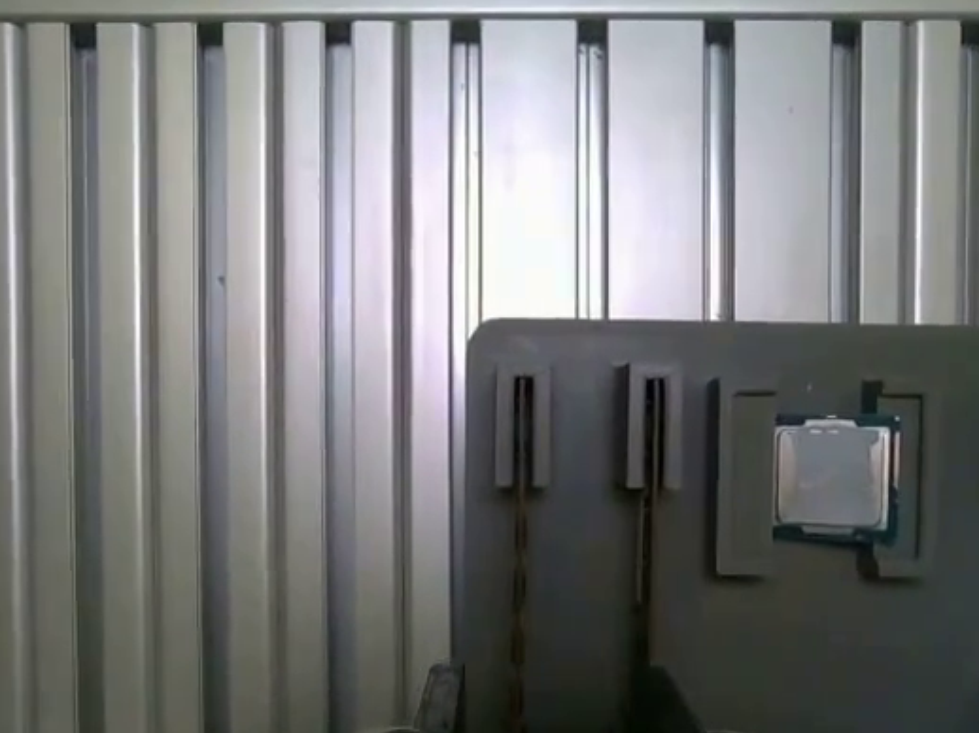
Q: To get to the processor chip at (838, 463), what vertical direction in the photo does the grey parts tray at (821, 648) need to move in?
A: up
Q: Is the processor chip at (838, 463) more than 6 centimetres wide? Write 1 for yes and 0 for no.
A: 0
